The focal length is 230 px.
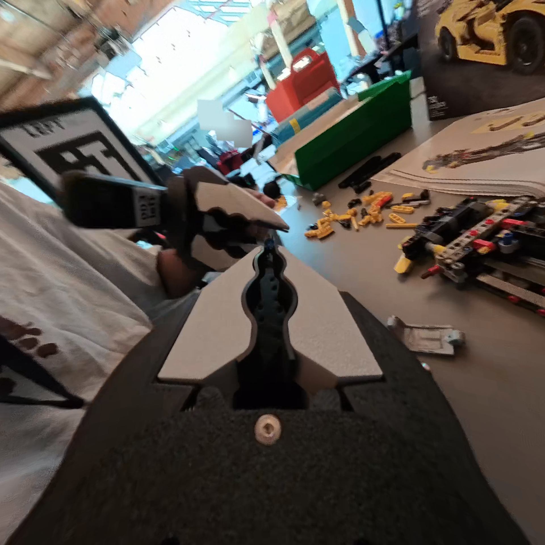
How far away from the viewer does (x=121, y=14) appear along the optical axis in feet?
12.132

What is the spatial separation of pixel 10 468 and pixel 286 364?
0.659 ft

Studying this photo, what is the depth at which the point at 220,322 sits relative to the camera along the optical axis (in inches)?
3.20

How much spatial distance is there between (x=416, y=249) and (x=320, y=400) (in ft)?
0.727

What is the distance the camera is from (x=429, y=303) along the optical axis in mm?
195

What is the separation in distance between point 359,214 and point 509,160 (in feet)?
0.556

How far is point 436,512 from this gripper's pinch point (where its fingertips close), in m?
0.130

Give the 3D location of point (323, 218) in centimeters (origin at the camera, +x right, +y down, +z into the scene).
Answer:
(9.0, -9.4, 40.0)

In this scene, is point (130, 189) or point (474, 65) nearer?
point (130, 189)

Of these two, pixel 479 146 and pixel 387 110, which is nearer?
pixel 479 146

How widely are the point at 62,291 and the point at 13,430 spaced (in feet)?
0.448

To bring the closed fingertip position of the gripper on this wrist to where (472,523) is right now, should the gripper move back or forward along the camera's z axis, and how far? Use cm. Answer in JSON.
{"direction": "back", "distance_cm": 11.4}

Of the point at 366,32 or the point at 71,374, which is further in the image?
the point at 366,32

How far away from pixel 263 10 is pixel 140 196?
6841mm

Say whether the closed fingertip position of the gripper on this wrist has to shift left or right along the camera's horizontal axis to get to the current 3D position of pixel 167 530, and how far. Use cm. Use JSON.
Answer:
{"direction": "left", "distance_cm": 1.6}

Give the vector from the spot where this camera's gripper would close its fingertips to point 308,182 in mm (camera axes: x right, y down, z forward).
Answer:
(82, -190, 370)

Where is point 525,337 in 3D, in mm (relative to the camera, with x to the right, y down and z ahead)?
(161, 42, 146)

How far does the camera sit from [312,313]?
0.280 feet

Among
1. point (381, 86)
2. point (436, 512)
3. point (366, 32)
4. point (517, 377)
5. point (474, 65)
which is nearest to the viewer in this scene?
point (436, 512)

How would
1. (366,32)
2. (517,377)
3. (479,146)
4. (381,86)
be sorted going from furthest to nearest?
(366,32) → (381,86) → (479,146) → (517,377)

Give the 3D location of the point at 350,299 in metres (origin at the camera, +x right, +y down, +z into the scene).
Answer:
(0.032, 0.011, 0.092)

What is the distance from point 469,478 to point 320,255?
0.986 feet

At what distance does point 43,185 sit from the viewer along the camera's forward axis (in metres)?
0.453

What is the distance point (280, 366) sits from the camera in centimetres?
20.2

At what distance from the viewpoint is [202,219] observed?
0.742 ft

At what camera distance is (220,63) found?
15.954 ft

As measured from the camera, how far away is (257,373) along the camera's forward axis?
0.210 metres
